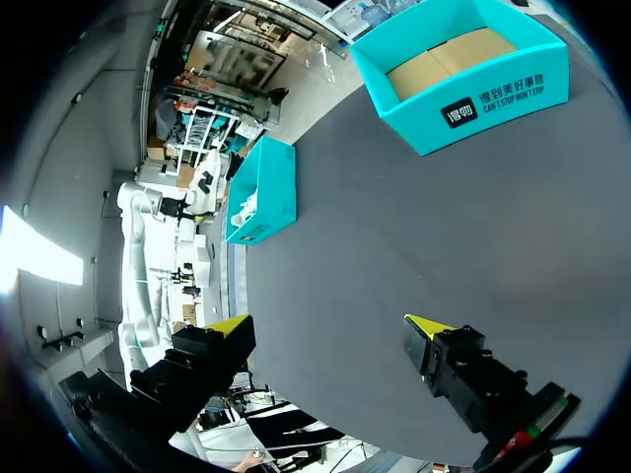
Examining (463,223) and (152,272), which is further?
(152,272)

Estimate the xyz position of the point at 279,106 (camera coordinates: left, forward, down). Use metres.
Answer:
(0.850, 2.921, -2.324)

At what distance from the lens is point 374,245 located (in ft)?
1.37

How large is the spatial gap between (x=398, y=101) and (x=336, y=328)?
55.2 cm

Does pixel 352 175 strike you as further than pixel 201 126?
No

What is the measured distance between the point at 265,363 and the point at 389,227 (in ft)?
2.55

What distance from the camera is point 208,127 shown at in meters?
2.69

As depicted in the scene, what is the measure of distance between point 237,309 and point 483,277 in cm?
118.8

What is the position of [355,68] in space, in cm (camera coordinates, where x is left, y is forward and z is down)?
(-28.6, 165.7, -190.5)

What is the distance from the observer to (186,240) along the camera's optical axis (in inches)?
135.86

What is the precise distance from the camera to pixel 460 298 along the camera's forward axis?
0.27 meters

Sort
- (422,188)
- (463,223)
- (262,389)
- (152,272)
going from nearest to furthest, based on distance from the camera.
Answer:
(463,223) < (422,188) < (152,272) < (262,389)

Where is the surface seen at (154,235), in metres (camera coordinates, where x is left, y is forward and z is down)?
(3.661, 3.191, -0.160)

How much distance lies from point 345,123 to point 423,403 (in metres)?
0.70

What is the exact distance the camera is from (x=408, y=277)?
1.158ft

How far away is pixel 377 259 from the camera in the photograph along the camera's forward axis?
409mm

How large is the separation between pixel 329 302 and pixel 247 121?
3.33 metres

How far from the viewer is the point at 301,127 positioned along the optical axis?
2274 mm

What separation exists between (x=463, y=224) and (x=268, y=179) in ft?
1.78

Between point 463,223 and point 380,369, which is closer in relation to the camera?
point 463,223

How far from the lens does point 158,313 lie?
113.2cm

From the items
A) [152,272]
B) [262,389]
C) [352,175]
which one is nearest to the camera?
[352,175]

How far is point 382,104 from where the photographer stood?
0.26 m
